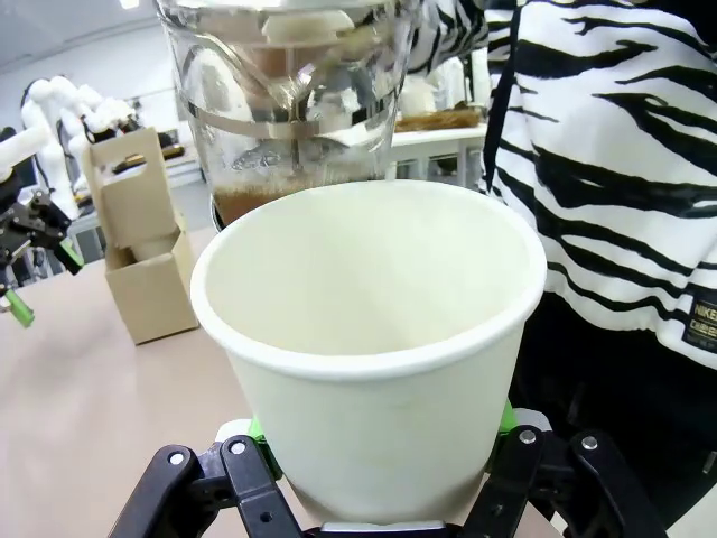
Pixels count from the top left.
Query: Quick one: the point at (81, 303) nearer the lens than the point at (91, 368)? Yes or no?
Result: no
Query: What's the range from the camera to the point at (151, 438)?
Result: about 0.289 m
Query: How long would a straight line from the point at (151, 438) to the point at (20, 237) be?
Result: about 0.251 m
Query: Can you tell if the point at (20, 237) is more than 0.18 m away from the camera? Yes or no?
Result: yes
Query: which one is more distant the point at (142, 388) or the point at (179, 220)
Result: the point at (179, 220)
